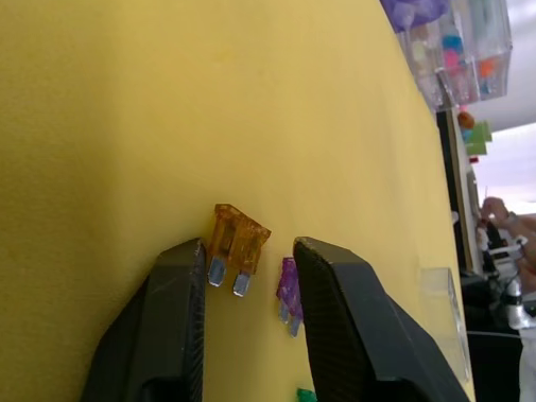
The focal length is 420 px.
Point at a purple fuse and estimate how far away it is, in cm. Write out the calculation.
Location: (289, 289)
Edges: (283, 258), (293, 337)
Apparent size = √((293 − 283)² + (337 − 258)²) = 80 px
True size ≈ 2.3 cm
Depth = focal length × true size ÷ apparent size = 420 × 2.3 ÷ 80 = 12.1 cm
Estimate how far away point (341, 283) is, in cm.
7.0
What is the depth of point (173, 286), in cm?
7.3
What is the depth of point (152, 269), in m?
0.078
